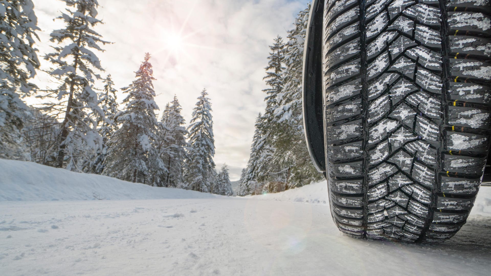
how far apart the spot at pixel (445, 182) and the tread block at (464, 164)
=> approx. 2.8 cm
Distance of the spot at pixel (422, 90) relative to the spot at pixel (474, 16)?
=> approx. 9.8 cm
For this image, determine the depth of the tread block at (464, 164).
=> approx. 28.9 cm
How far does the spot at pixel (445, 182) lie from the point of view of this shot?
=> approx. 29.2 cm
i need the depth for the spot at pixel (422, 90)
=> approx. 29.1 cm
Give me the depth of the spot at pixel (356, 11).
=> approx. 30.3 cm
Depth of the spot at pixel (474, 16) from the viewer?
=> approx. 28.4 cm
